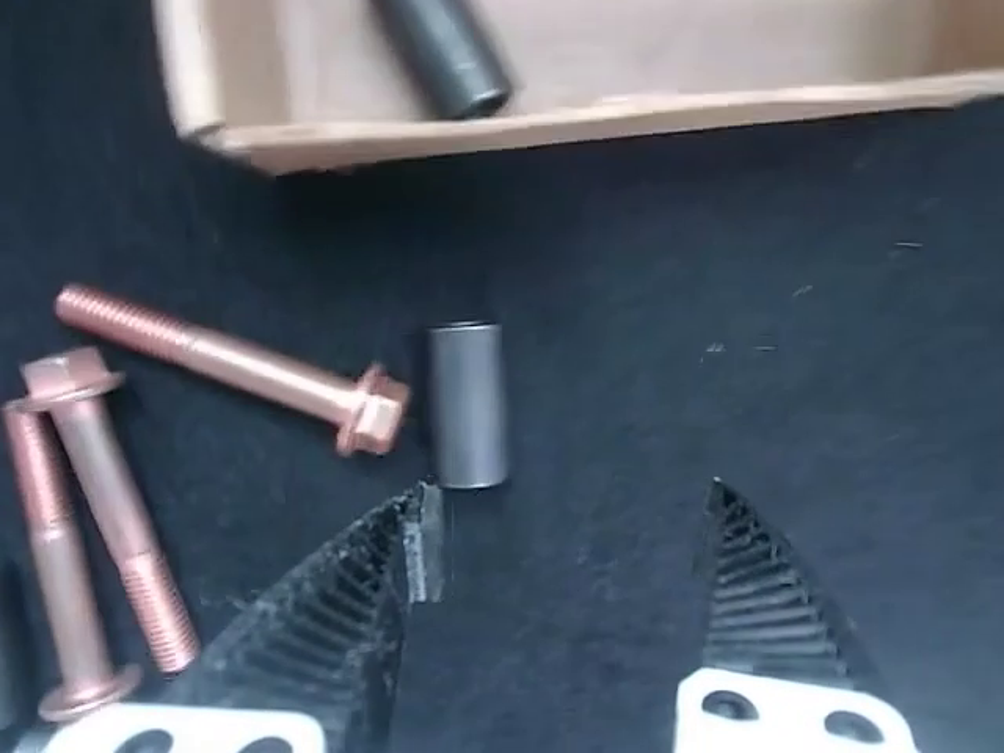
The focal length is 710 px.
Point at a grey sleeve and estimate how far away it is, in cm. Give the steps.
Location: (466, 403)
Edges: (463, 322), (471, 488)
Size in the image = sqrt((471 - 463)**2 + (488 - 322)**2) = 166 px
Actual size ~ 3.7 cm
Distance = focal length * actual size / size in the image = 710 * 3.7 / 166 = 15.8 cm
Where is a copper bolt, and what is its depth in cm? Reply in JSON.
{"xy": [236, 364], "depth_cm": 15.2}
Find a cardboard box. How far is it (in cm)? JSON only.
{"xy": [549, 124], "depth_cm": 11.1}
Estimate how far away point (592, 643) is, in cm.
17.5
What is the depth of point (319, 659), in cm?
8.7
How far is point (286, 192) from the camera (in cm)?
15.2
